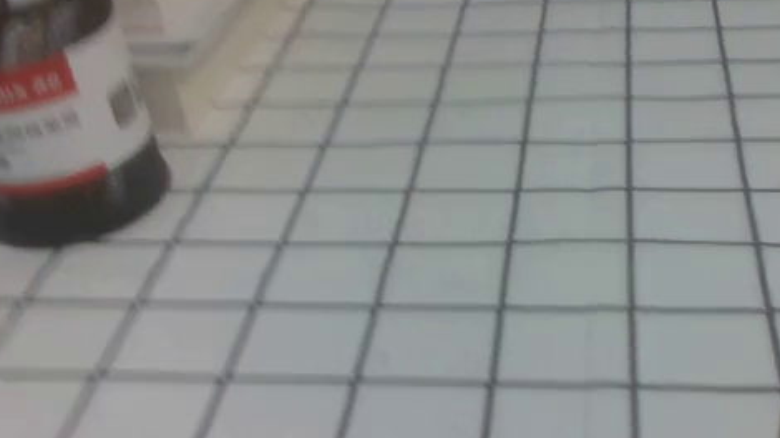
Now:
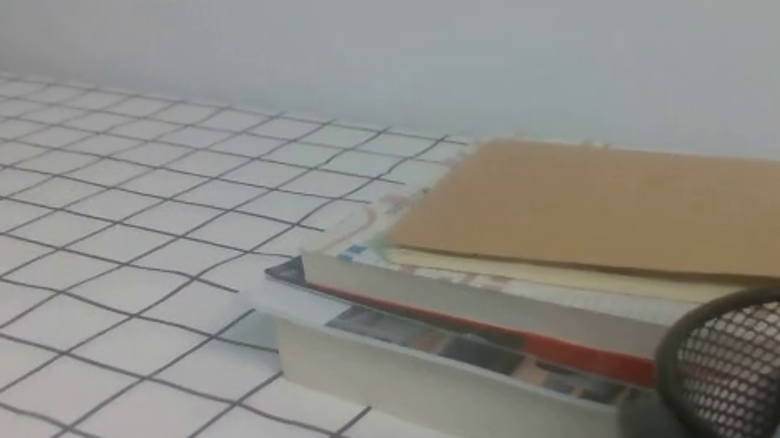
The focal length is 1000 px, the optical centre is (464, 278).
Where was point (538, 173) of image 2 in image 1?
out of view
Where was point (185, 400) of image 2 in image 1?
out of view
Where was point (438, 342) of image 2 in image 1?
out of view
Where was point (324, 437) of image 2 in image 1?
out of view
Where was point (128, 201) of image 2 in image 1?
out of view
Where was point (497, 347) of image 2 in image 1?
out of view
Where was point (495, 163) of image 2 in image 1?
out of view
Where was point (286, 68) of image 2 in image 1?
out of view
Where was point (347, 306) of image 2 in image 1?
out of view
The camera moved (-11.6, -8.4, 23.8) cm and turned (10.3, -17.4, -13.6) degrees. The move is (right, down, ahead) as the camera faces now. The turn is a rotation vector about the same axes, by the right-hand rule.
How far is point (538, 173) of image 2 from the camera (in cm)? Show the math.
In image 1: out of view, so can't triangulate
Estimated depth ≈ 45.1 cm
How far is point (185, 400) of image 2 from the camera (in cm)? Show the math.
In image 1: out of view, so can't triangulate
Estimated depth ≈ 40.6 cm
